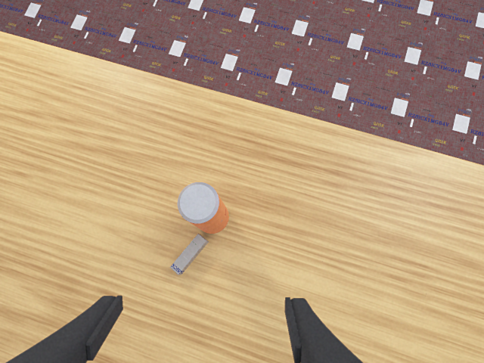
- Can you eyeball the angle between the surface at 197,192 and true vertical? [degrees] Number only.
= 90
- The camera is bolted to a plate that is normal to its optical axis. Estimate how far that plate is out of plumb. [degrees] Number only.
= 76
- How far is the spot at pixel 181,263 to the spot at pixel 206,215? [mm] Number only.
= 136
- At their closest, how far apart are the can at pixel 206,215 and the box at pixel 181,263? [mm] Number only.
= 7
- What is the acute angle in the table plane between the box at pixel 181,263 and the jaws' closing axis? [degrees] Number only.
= 51
